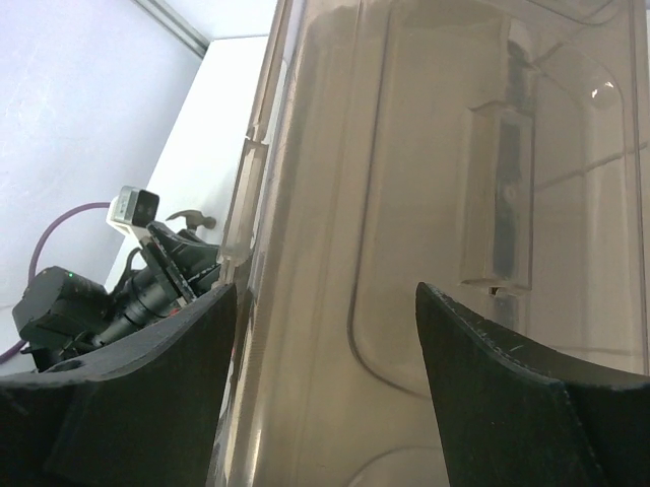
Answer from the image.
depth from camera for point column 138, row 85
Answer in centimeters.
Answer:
76.5 centimeters
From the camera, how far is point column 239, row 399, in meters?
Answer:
0.131 meters
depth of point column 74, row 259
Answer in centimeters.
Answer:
75.7 centimeters
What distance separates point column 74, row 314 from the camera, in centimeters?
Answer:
37.9 centimeters
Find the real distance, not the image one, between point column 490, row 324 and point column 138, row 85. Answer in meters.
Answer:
0.850 meters
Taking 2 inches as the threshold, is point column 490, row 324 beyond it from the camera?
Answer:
yes
